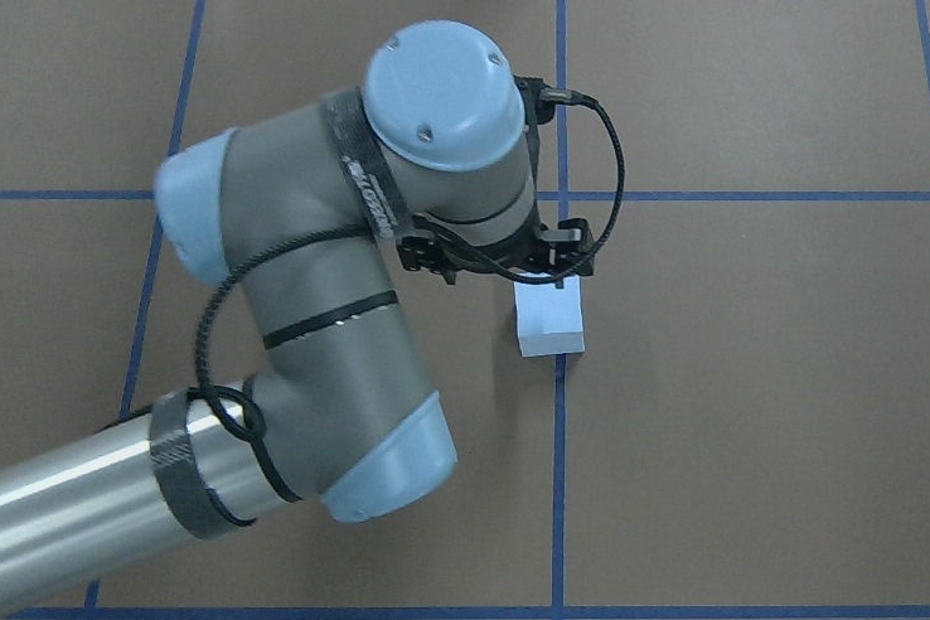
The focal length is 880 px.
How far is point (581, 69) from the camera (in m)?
0.952
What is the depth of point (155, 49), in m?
0.956
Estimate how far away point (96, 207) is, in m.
0.890
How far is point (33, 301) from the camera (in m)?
0.853
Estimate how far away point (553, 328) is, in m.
0.782
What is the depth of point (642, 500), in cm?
79.1
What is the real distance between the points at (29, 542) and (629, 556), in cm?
47.3
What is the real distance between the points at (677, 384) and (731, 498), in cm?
11.4
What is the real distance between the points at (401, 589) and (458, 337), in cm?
23.4
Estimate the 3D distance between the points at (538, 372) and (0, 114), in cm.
63.6
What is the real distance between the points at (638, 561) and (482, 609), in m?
0.141
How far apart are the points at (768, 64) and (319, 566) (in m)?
0.681
